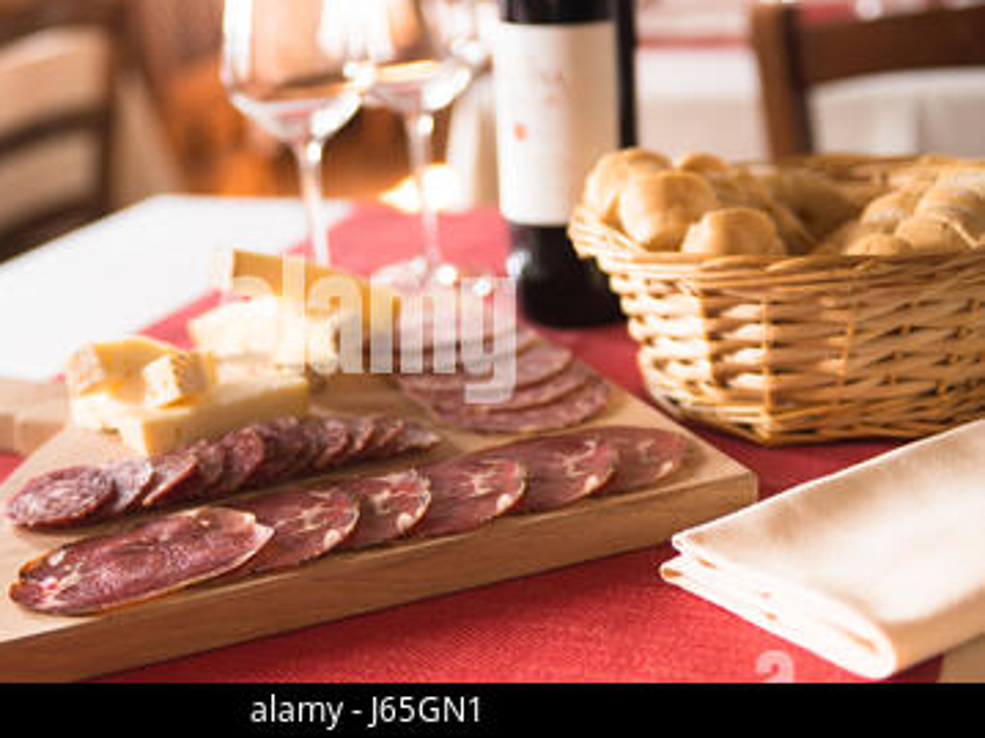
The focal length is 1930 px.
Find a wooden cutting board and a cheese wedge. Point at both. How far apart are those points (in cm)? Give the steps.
Wooden cutting board: pixel (289, 591), depth ≈ 62.3 cm
Cheese wedge: pixel (196, 410), depth ≈ 71.8 cm
Gap in the image plane ≈ 6.8 cm
Depth gap = 71.8 - 62.3 = 9.5 cm
Straight-line distance = √(gap in the image plane² + depth gap²) = √(6.8² + 9.5²) = 11.7 cm
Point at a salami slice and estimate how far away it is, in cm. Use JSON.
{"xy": [138, 561], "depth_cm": 63.2}
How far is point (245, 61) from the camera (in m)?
0.811
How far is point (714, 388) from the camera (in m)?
0.716
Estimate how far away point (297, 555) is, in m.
0.628
